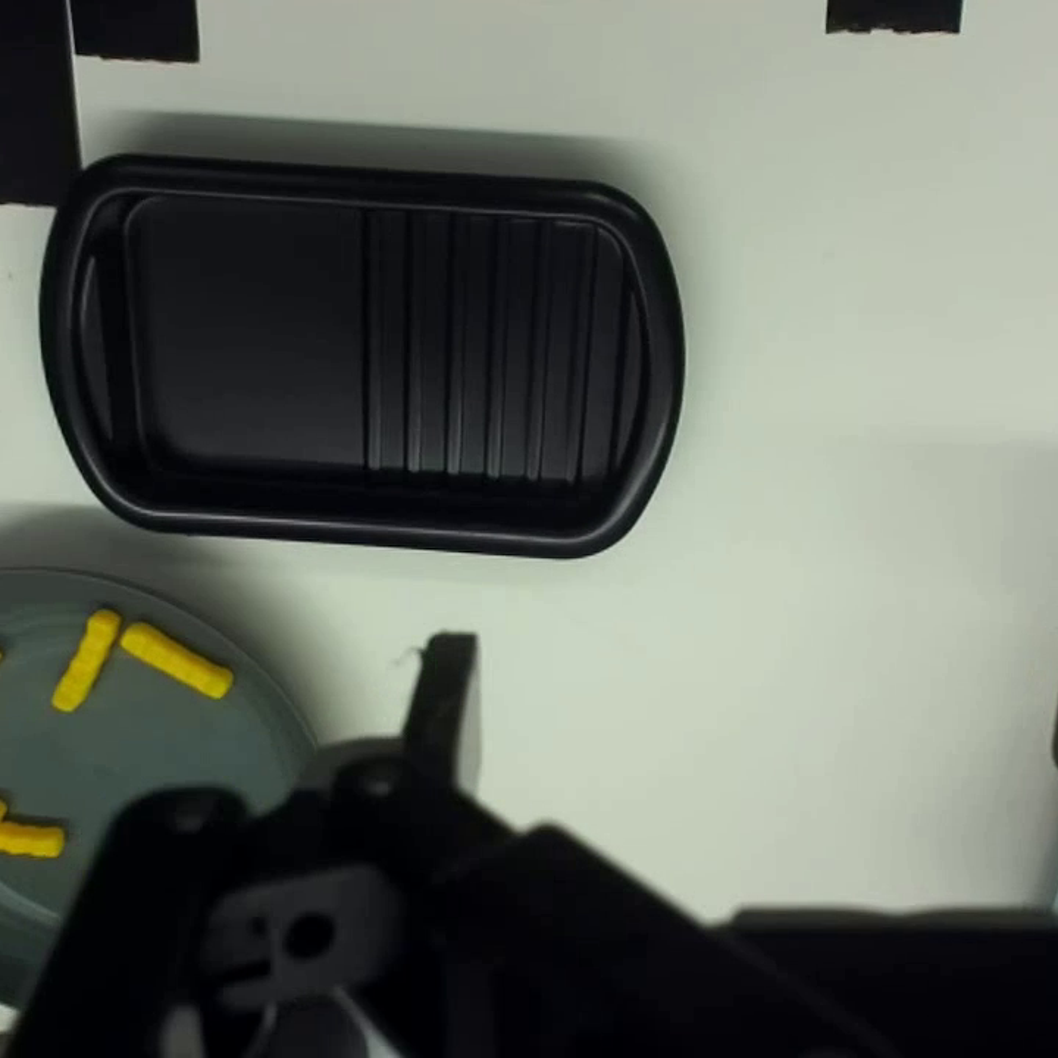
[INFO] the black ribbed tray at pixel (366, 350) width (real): 15.2 centimeters
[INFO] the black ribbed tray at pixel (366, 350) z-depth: 45.9 centimeters
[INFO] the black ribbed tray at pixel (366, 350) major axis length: 26.0 centimeters
